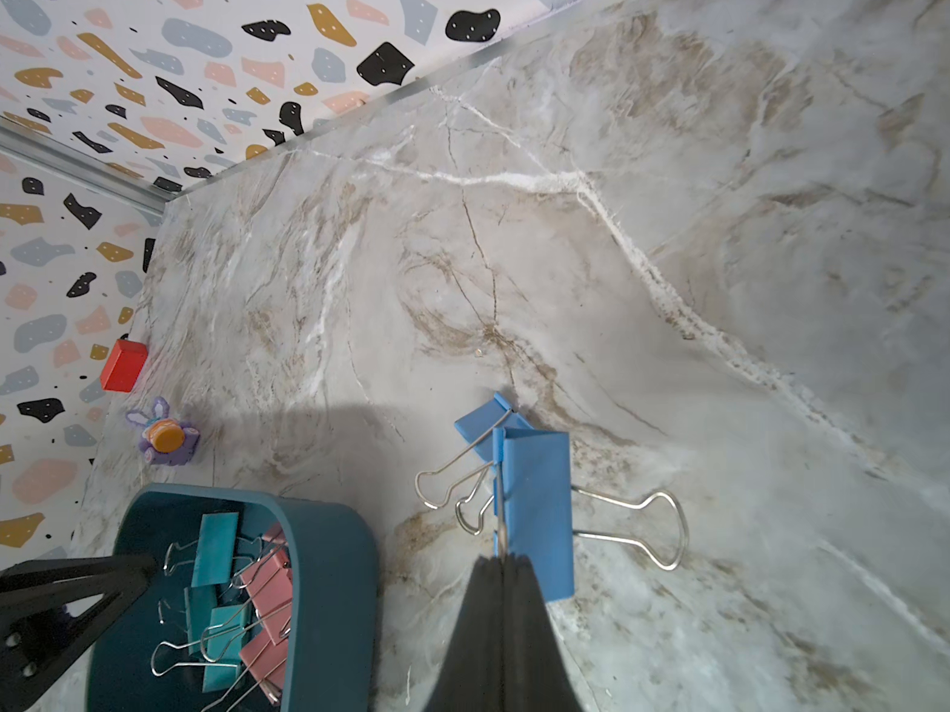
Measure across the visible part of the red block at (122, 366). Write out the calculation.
Real span ~ 6.5 cm
Opposite edges: (112, 390), (134, 342)
Span in pixels = sqrt((134 - 112)**2 + (390 - 342)**2) = 53 px
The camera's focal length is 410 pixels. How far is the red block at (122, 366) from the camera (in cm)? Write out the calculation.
Depth = focal length * real span / span in pixels = 410 * 6.5 / 53 = 50.3 cm
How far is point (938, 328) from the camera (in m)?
0.15
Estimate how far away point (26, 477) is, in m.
0.56
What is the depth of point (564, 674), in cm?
6.3
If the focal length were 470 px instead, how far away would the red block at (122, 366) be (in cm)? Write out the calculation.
Depth = focal length * real span / span in pixels = 470 * 6.5 / 53 = 57.6 cm
